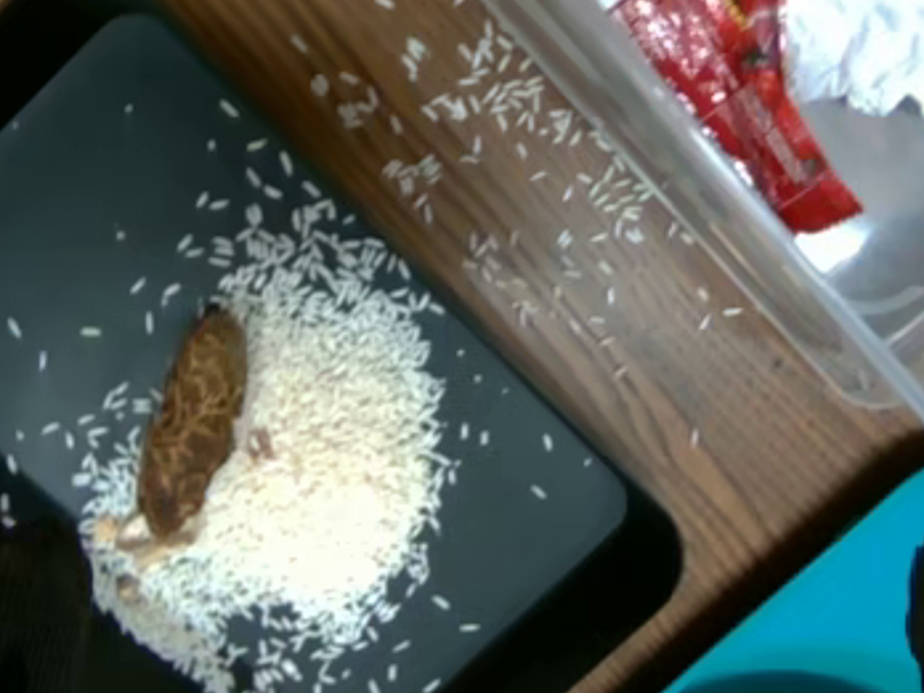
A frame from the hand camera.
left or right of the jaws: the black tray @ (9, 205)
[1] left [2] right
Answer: 1
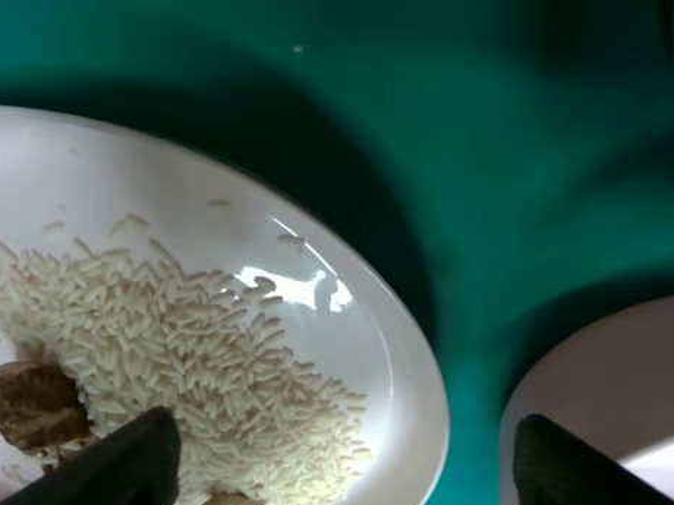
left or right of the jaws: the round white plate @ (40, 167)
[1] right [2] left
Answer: 2
